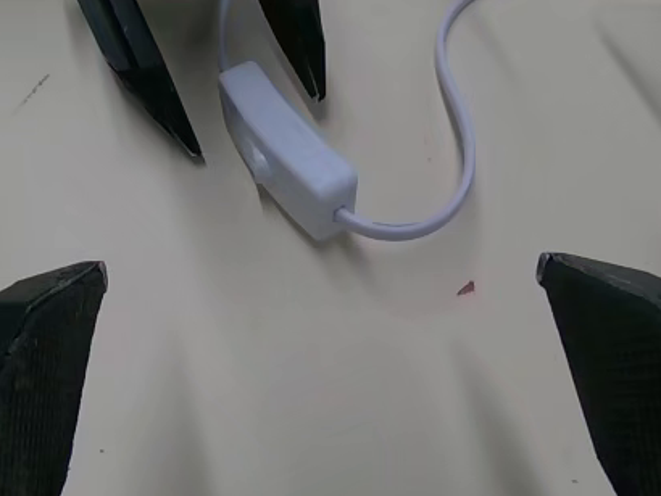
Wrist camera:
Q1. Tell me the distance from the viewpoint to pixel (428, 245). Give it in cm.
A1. ~20.2 cm

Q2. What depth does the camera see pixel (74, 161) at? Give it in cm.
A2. ~19.4 cm

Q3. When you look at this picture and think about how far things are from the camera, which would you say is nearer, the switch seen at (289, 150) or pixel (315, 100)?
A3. the switch seen at (289, 150)

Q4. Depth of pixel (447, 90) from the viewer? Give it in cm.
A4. ~22.9 cm

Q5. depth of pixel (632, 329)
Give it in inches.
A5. ~3.3 in

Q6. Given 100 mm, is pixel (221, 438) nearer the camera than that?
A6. no

